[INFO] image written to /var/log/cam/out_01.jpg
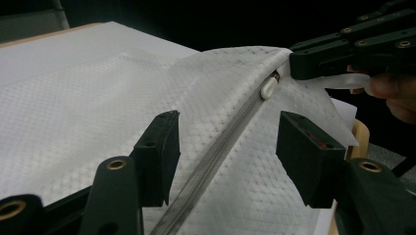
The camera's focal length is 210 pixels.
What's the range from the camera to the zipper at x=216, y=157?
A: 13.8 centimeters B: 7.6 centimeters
A
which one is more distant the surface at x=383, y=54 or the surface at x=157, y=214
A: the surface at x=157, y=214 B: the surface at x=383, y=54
B
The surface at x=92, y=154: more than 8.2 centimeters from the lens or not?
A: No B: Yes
B
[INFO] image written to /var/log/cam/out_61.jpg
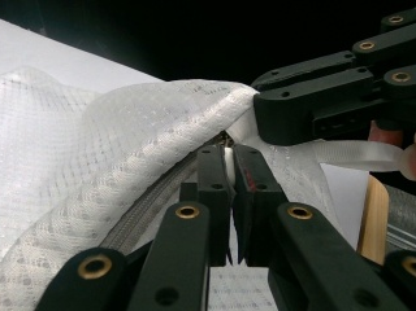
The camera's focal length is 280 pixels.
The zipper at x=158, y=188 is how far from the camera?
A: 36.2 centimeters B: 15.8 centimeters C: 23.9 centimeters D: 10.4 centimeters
D
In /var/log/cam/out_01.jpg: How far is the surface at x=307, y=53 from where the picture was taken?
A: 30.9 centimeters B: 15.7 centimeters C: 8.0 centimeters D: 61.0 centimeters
B
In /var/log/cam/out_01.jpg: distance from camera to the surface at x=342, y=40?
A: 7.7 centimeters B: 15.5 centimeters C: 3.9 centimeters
B
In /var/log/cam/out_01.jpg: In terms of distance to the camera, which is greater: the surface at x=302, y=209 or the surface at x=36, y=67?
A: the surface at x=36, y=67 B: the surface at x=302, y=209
A
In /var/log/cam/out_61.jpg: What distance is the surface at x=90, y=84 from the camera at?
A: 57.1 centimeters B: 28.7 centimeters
B
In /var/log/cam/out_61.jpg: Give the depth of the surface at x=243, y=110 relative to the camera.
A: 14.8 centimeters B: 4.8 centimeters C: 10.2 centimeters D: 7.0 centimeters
C
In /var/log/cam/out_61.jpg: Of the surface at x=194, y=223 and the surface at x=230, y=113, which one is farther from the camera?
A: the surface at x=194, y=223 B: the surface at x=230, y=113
B
